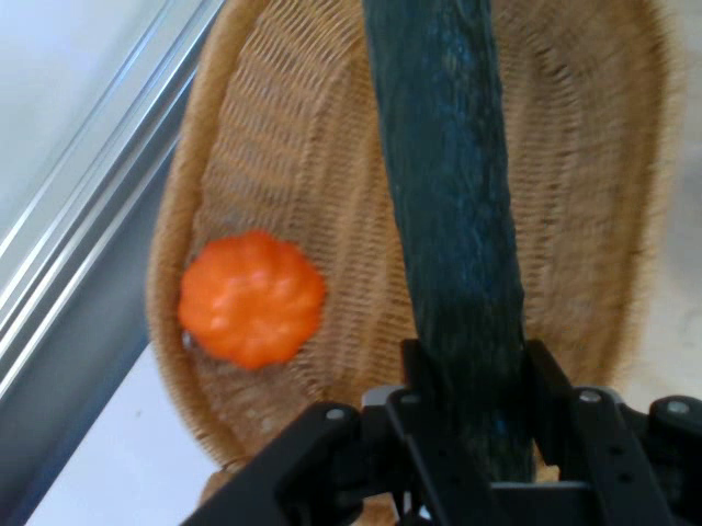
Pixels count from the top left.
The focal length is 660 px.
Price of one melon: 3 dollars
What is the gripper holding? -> A long dark green cucumber
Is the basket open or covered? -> Open
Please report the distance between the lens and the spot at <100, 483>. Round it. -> 45 centimetres.
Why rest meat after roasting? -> Resting helps the meat keep its juices when it is cut.
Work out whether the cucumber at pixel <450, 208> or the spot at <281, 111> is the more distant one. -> The spot at <281, 111>.
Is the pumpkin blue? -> No, it's orange
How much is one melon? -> 3 dollars
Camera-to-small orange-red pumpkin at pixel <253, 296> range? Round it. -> 37 centimetres.
